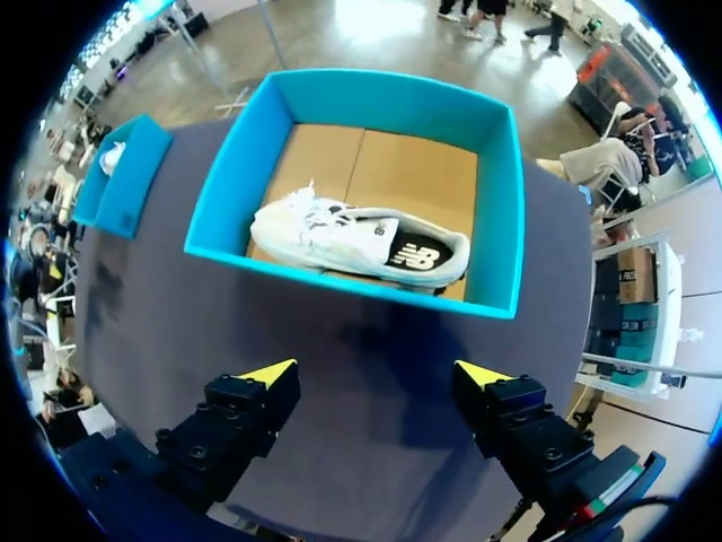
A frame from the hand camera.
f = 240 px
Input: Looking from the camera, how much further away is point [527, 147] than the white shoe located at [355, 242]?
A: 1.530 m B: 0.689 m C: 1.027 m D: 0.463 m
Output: C
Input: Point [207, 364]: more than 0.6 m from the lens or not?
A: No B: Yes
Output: A
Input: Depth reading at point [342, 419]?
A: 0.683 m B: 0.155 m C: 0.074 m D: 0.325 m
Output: D
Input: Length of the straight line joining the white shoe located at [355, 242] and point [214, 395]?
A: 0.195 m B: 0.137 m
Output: A
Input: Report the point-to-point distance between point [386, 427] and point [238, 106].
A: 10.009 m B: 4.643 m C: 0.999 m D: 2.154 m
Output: D
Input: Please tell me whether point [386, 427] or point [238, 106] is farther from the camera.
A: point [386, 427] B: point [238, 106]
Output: B
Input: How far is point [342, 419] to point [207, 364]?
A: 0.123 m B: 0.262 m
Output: B
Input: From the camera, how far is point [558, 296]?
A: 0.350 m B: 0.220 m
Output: A
